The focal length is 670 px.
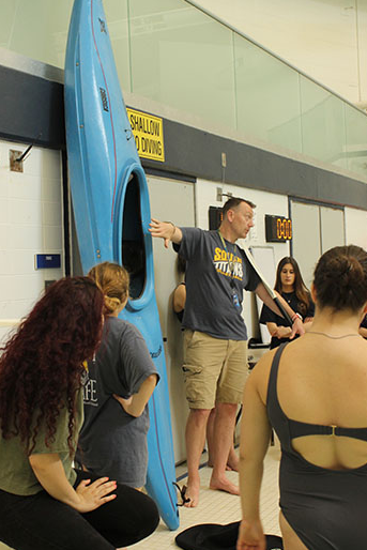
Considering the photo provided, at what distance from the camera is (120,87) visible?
3.71 metres

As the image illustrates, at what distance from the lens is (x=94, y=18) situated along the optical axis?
11.4 feet

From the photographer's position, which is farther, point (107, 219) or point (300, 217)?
point (300, 217)

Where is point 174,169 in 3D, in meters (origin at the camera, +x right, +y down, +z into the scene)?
(-0.06, -0.68, 4.31)

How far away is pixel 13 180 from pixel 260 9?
8.11 m

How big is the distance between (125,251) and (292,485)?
7.73 feet

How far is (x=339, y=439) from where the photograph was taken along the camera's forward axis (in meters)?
1.50

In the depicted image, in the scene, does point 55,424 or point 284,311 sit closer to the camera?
point 55,424

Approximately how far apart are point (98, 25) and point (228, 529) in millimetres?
2650

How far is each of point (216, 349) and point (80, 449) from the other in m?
1.62

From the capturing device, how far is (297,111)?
21.5ft

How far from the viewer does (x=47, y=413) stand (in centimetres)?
180

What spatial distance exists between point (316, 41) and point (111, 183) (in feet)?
29.0

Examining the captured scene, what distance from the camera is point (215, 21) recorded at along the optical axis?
505 centimetres

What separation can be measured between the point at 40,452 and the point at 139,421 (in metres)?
0.74

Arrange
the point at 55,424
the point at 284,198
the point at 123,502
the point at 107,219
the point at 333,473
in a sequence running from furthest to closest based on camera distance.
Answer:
the point at 284,198 → the point at 107,219 → the point at 123,502 → the point at 55,424 → the point at 333,473

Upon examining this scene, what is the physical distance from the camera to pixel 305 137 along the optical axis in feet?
22.2

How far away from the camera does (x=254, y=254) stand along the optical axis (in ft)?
17.7

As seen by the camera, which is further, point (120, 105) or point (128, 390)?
point (120, 105)

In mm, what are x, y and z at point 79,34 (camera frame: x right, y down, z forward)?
(-521, -1207, 3325)

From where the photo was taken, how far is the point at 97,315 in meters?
1.90

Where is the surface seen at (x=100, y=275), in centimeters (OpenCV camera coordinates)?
(-31, 0, 250)

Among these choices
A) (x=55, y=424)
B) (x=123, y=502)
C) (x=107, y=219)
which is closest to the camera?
(x=55, y=424)
